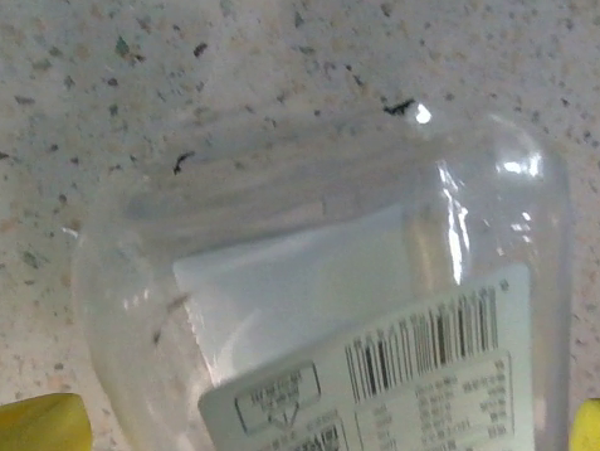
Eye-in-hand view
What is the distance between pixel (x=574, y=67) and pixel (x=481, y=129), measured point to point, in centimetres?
3.4
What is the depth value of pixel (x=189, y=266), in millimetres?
121
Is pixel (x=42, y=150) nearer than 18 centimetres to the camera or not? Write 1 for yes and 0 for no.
1
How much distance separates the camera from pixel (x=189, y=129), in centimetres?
11.2
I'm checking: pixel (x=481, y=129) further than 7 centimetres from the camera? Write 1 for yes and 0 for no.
1
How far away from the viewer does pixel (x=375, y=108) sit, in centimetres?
12.4
